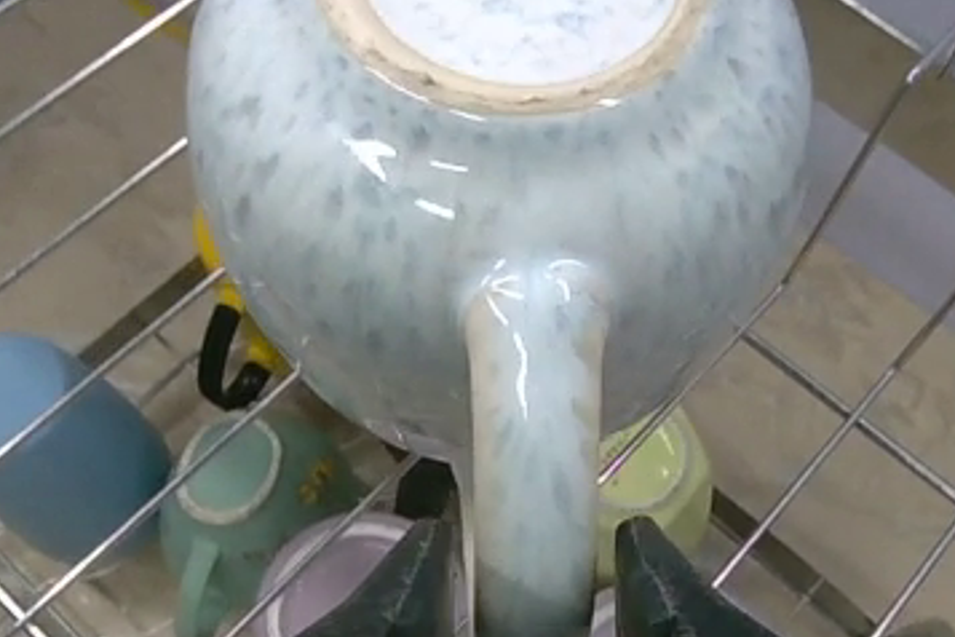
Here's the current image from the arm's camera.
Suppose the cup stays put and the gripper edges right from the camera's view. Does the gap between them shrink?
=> no
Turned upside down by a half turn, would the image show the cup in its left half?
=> no
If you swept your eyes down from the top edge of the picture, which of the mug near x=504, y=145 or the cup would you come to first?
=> the mug
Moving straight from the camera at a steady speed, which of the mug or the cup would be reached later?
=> the cup
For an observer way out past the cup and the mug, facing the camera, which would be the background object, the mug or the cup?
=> the mug
